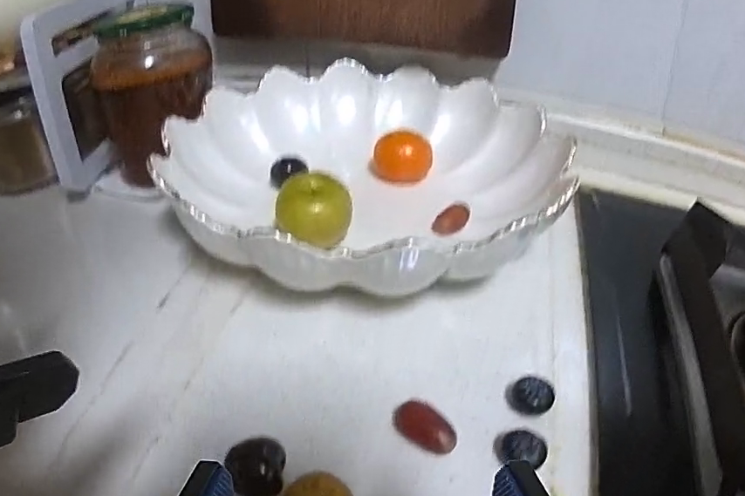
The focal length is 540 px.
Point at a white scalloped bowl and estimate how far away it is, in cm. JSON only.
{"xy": [497, 159], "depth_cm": 39.5}
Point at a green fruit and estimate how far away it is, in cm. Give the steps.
Position in the image: (313, 203)
Opposite edges: (278, 192), (350, 222)
Span in the image = sqrt((350 - 278)**2 + (222 - 192)**2) = 78 px
Real span ~ 4.7 cm
Distance = focal length * real span / span in the image = 540 * 4.7 / 78 = 32.5 cm
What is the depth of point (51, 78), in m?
0.326
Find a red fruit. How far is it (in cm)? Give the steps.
Position in the image: (420, 424)
Opposite edges: (398, 407), (453, 448)
Span in the image = sqrt((453 - 398)**2 + (448 - 407)**2) = 69 px
Real span ~ 3.1 cm
Distance = focal length * real span / span in the image = 540 * 3.1 / 69 = 24.3 cm
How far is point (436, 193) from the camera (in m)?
0.390
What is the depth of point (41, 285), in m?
0.330
